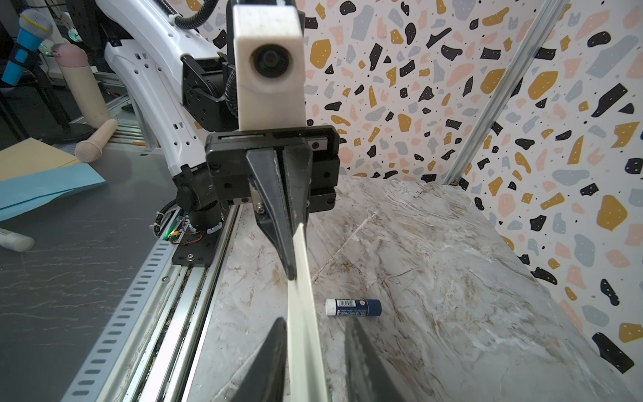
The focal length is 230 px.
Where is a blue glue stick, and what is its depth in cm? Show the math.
Location: (338, 306)
Endpoints: (325, 307), (381, 307)
Apparent span = 381 − 325 = 56 px
Physical span ≈ 9.9 cm
Depth = focal length × physical span / apparent span = 230 × 9.9 / 56 = 40.7 cm
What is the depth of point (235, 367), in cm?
32.4
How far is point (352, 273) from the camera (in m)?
0.468
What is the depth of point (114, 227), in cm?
46.0
